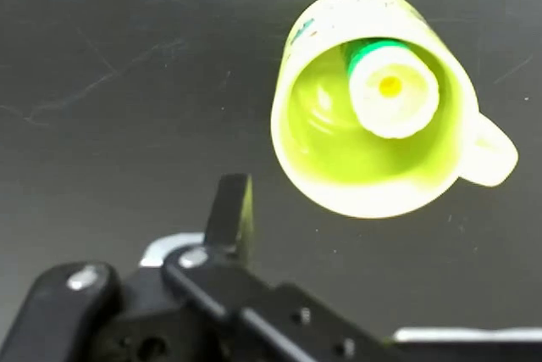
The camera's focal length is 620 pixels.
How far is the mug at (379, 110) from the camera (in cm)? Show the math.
Actual size ≈ 8.4 cm
Edge pixels: (285, 172), (457, 60)
Size in the image = √((457 − 285)² + (172 − 60)²) = 205 px
Distance = focal length × actual size / size in the image = 620 × 8.4 / 205 = 25.4 cm
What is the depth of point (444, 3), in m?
0.33
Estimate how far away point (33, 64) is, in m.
0.35
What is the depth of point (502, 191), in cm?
37.9
